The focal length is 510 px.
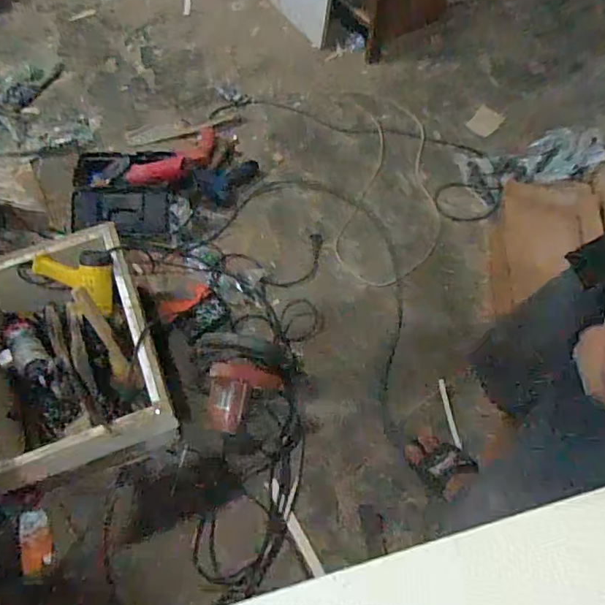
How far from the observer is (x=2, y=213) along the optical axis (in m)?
1.410

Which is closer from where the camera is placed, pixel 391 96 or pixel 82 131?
pixel 82 131

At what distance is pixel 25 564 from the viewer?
1.003 m

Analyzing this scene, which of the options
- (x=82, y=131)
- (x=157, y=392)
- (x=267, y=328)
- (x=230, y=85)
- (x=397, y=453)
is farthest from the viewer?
(x=230, y=85)

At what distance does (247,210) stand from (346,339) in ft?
1.679

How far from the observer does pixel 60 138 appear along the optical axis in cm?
165.9

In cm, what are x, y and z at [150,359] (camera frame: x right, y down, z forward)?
(-31.7, 11.8, 104.4)

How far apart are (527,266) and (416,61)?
945 millimetres

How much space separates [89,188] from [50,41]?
79.3 cm

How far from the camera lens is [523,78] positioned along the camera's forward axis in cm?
185.5

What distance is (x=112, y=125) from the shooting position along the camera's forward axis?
1.685 meters

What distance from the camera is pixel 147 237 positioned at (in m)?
1.451

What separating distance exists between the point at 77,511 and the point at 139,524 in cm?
13.8

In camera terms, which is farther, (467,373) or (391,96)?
(391,96)

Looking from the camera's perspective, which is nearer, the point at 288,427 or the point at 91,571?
the point at 91,571

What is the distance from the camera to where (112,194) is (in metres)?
1.484

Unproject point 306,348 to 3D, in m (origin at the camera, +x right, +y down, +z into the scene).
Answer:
(0.008, 0.118, 1.333)

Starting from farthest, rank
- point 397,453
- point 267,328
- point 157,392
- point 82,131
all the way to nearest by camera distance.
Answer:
point 82,131
point 267,328
point 397,453
point 157,392

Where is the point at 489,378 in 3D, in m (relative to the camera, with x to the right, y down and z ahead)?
(0.445, 0.183, 1.271)

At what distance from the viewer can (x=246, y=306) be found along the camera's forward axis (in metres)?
1.381

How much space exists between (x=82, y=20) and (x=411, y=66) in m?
1.298

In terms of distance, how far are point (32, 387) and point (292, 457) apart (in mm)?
614

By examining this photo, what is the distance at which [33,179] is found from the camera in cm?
156.6
